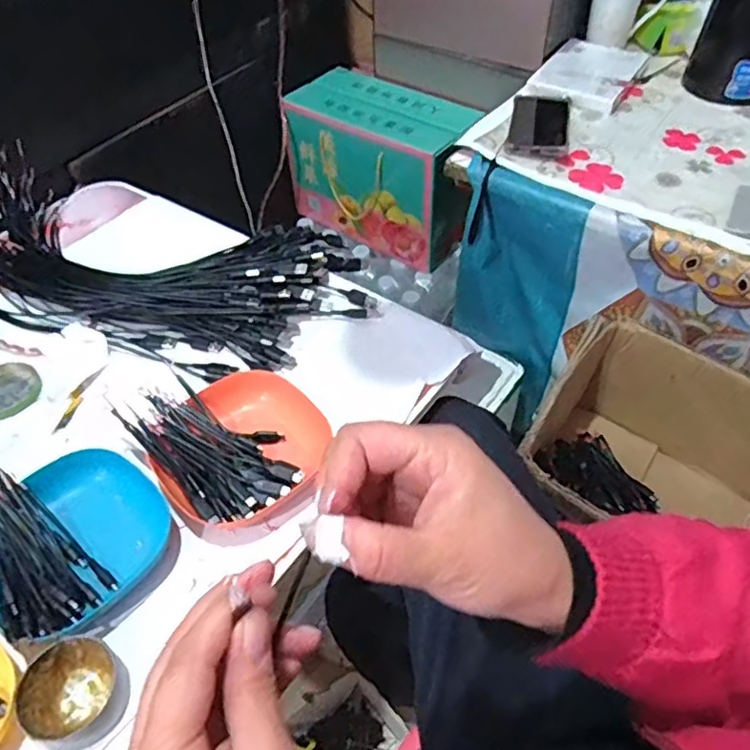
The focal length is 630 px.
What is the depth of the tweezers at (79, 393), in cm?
60.4
